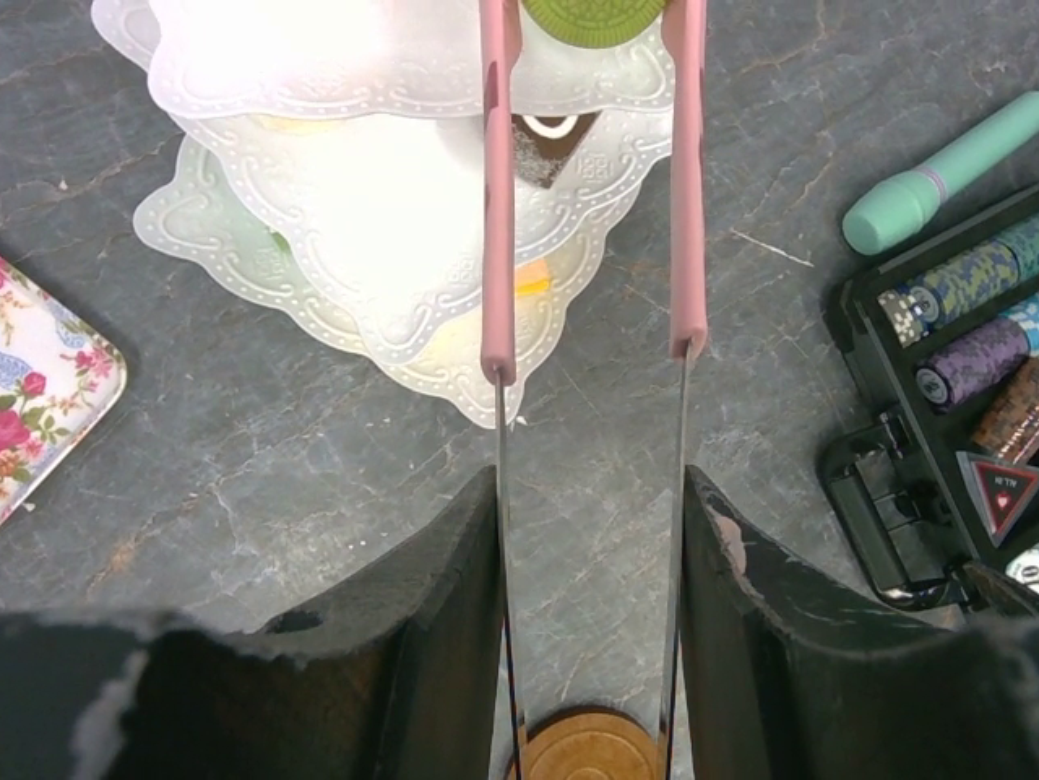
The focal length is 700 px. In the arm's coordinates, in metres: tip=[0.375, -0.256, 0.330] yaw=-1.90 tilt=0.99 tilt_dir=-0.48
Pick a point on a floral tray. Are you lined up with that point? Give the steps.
Floral tray: at (13, 377)
Going straight down, the gripper lands at: (490, 463)
Offset right in the image ≈ -0.269 m
Offset up in the image ≈ 0.051 m
Image right, in the arm's axes = (cos(yaw), sin(yaw)) = (cos(-1.90), sin(-1.90)) = (-0.323, -0.946)
Image up, in the arm's axes = (-sin(yaw), cos(yaw)) = (0.946, -0.323)
Move = offset right * image right + offset up * image up = -0.269 * (-0.323, -0.946) + 0.051 * (0.946, -0.323) = (0.135, 0.238) m
Goal = tip + move = (0.375, -0.256) + (0.135, 0.238) = (0.510, -0.018) m
Length of the move = sqrt(0.135^2 + 0.238^2) = 0.274 m
Lined up (within 0.02 m)? 0.274 >= 0.02, so no
